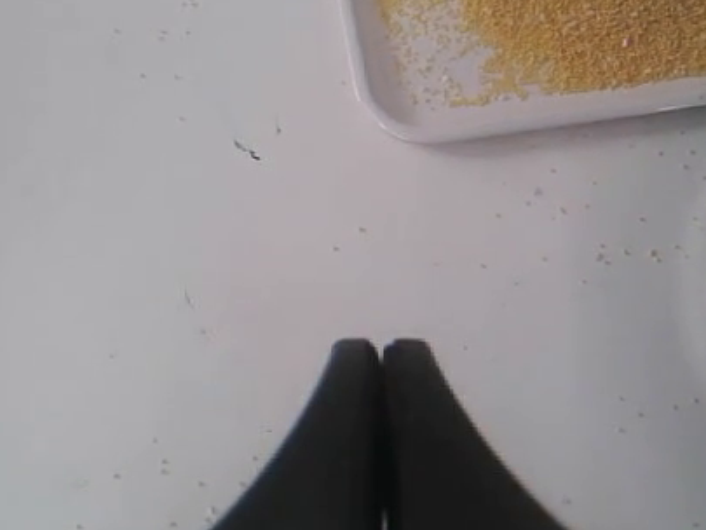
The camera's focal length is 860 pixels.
camera-to-spot at (166, 269) distance (centimeters):
35.6
viewer distance to the spot at (196, 506) (centimeters):
33.4
lens-to-spot at (349, 321) distance (centimeters):
35.3
the spot at (584, 215)–the spot at (196, 506) distance (centimeters):
19.6
